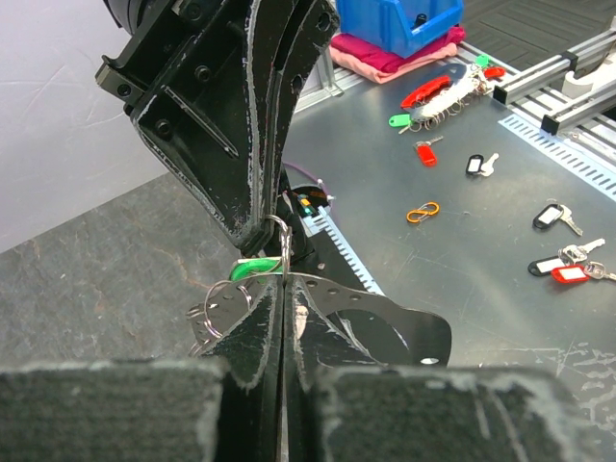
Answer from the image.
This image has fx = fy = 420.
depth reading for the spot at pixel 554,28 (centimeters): 231.0
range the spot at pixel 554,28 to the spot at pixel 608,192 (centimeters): 222.0
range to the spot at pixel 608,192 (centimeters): 58.8
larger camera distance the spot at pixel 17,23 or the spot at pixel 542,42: spot at pixel 542,42
